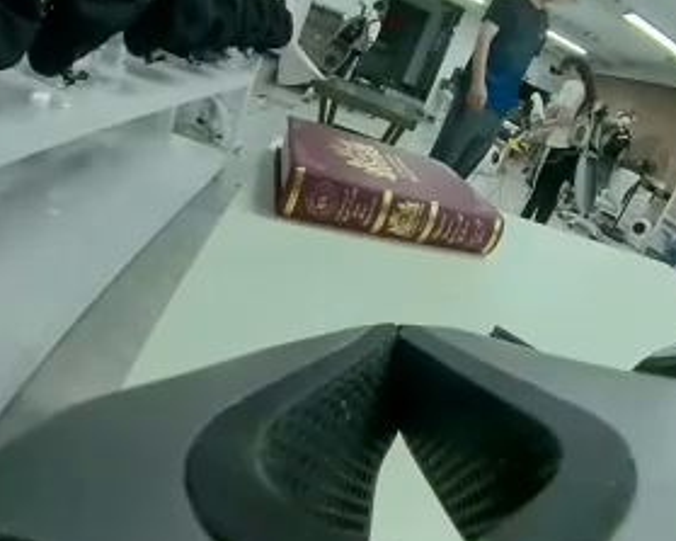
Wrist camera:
Any book in view? Format: JSON
Answer: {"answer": true}
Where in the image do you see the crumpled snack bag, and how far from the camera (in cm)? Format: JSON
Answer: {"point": null, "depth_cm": null}
